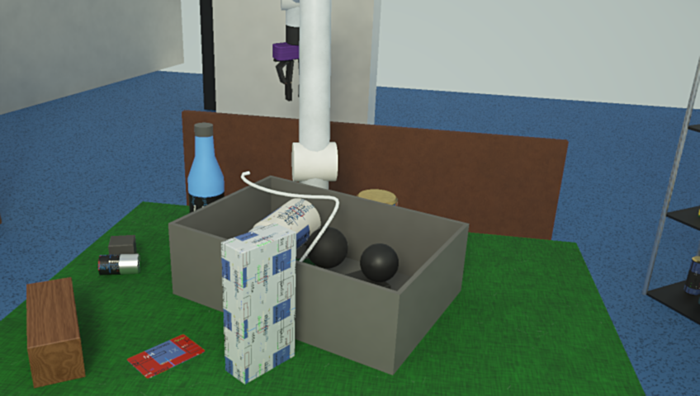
Q: How much is the distance from the ball near (379, 262) to point (375, 214) (m)?
A: 0.182
Q: How much is the distance from the box near (258, 300) to the battery near (119, 264) (m)?
A: 0.362
Q: How much is the distance from the block near (53, 332) to point (533, 143) (m)?
A: 1.063
Q: How much is the distance from point (568, 395) to point (404, 276) (m)?
A: 0.344
Q: How much is the distance from point (445, 246) to point (560, 308) (m)?
A: 0.236
Q: What distance separates the battery near (119, 264) from the camera (m)?
A: 1.023
